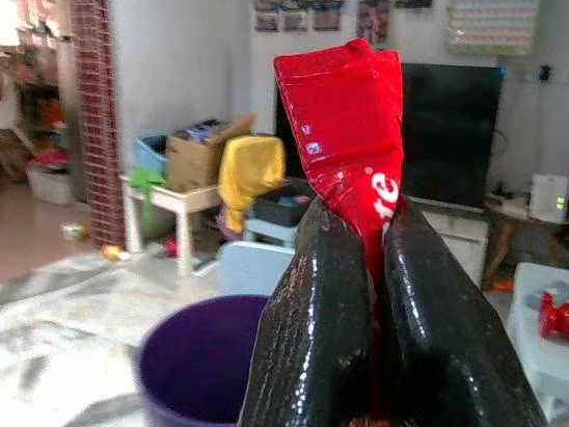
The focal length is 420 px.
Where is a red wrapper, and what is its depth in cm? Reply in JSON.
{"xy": [350, 129], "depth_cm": 9.4}
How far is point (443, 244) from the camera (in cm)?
7.6
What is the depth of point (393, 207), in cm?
8.4
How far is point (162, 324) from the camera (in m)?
0.619
